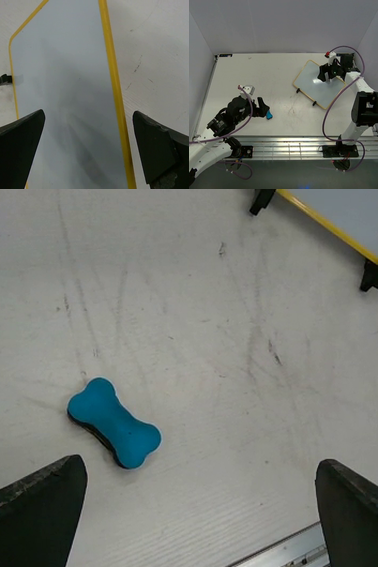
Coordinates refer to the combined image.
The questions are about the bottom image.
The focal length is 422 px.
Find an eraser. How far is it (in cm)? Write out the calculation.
Location: (114, 423)
Opposite edges: (80, 391), (147, 456)
Size in pixels = √((147 − 80)² + (456 − 391)²) = 93 px
True size ≈ 7.0 cm
Distance = focal length × true size ÷ size in pixels = 422 × 7.0 ÷ 93 = 31.8 cm
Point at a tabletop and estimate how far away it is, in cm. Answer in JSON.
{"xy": [200, 288], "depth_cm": 38.5}
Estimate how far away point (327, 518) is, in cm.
13.5
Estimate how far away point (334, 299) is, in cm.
43.9
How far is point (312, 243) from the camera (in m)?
0.441
